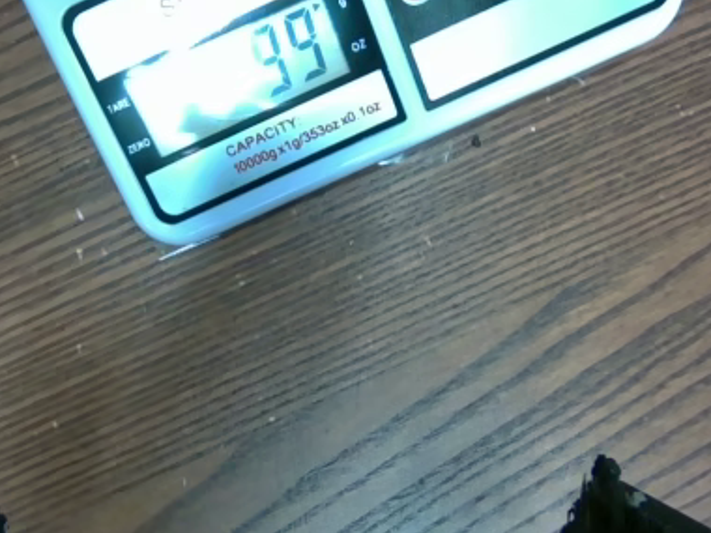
<question>In a list sorted by increasing x-coordinate, would an object exactly at the image centre come before or after the display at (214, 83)?</question>
<answer>after</answer>
<question>If you were aiming the camera, would you swing it left or right to put the display dead centre?</question>
<answer>left</answer>
